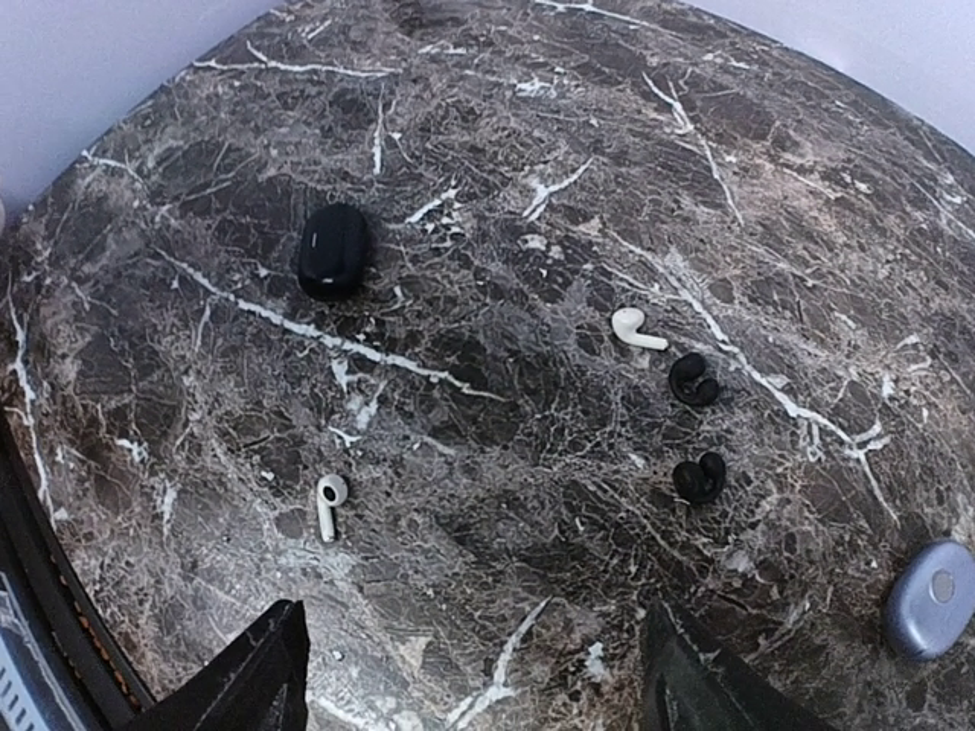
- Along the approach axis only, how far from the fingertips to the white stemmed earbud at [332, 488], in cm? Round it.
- Approx. 12 cm
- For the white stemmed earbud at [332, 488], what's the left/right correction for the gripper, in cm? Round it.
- Left by 6 cm
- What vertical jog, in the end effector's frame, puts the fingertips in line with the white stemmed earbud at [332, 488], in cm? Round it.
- Down by 6 cm
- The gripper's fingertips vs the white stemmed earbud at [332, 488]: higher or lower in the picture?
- Lower
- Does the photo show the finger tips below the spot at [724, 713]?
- No
